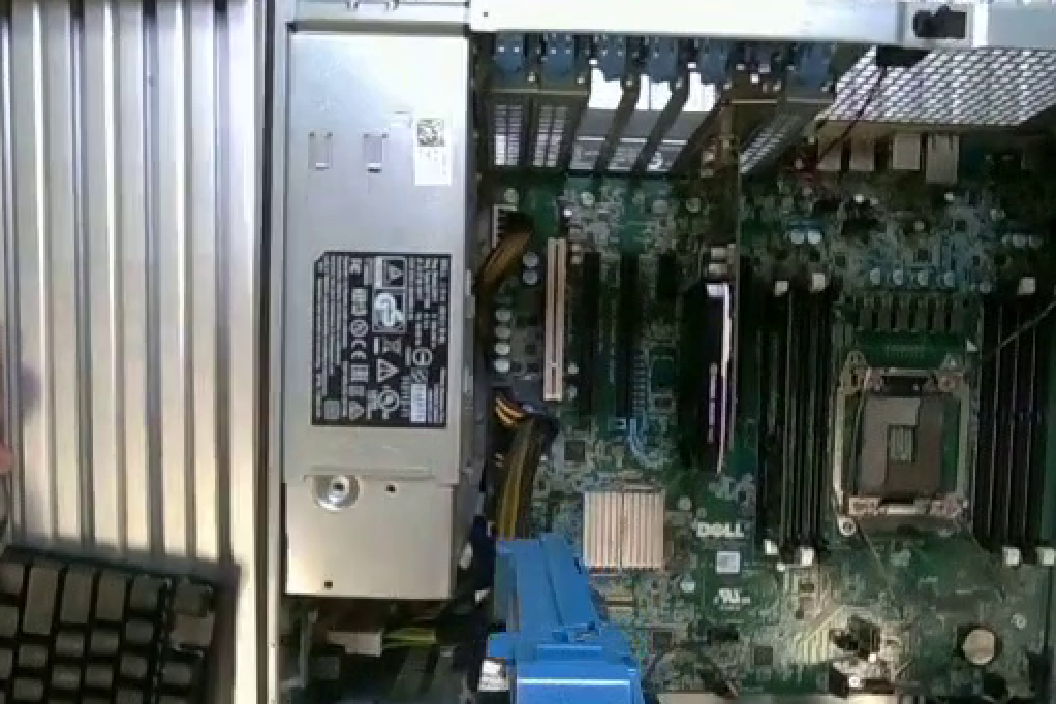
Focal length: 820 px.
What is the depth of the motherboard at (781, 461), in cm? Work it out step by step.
Physical size ≈ 29.1 cm
Edges: (778, 173), (784, 691)
Size in pixels = sqrt((784 - 778)^2 + (691 - 173)^2) = 518 px
Distance from the camera = focal length * physical size / size in pixels = 820 * 29.1 / 518 = 46.1 cm
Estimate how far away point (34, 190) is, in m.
0.462
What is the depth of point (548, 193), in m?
0.445
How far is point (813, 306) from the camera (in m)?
0.441
